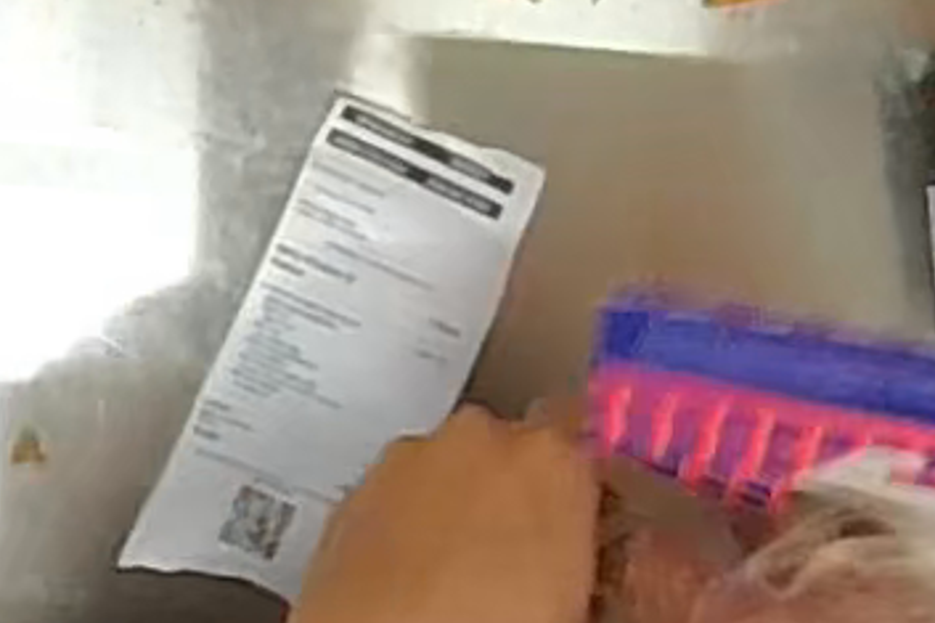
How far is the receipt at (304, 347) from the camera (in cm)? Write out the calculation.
Edge pixels: (452, 134), (243, 585)
Actual size ≈ 16.5 cm
Size in the image = √((452 − 243)² + (585 − 134)²) = 497 px
Focal length ≈ 1540 px
Depth = focal length × actual size / size in the image = 1540 × 16.5 / 497 = 51.1 cm
